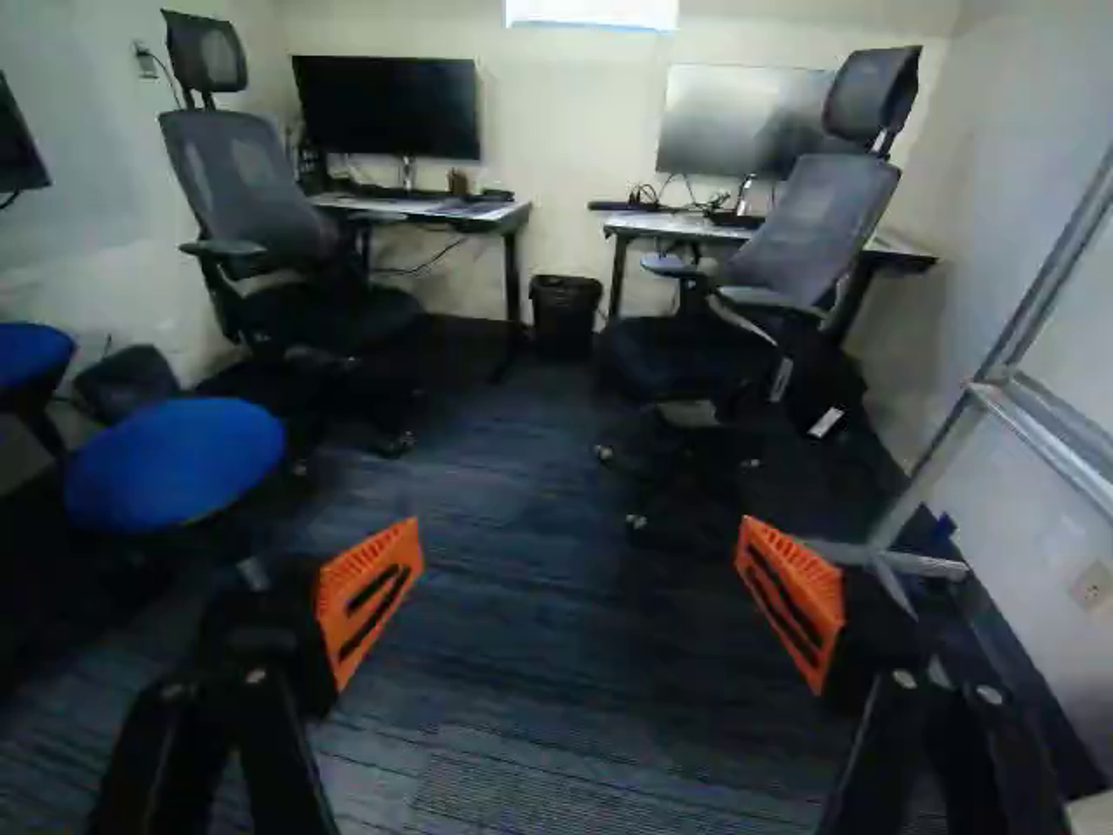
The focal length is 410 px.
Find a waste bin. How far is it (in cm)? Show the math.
Pixel: (566, 313)
Endpoints: (533, 318), (595, 318)
Size in pixels = 595 - 533 = 62 px
True size ≈ 33.6 cm
Depth = focal length × true size / size in pixels = 410 × 33.6 / 62 = 222.2 cm
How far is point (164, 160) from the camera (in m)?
1.496
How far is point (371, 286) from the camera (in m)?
1.549
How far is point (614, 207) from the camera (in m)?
2.000
